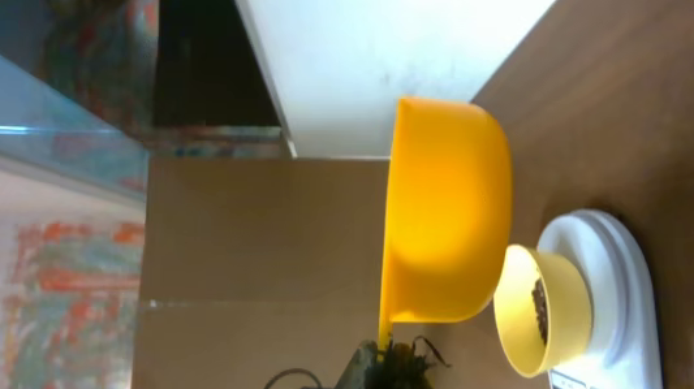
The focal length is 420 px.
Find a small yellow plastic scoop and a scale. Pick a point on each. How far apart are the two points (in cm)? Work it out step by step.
Small yellow plastic scoop: at (449, 177), depth ≈ 9.6 cm
Scale: at (606, 385), depth ≈ 36.1 cm
Gap across the image ≈ 23.5 cm
Depth gap = 36.1 − 9.6 = 26.5 cm
Straight-line distance = √(gap across the image² + depth gap²) = √(23.5² + 26.5²) = 35.4 cm
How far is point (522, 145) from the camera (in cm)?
57.2
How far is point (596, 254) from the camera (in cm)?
35.3
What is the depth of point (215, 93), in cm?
108.3
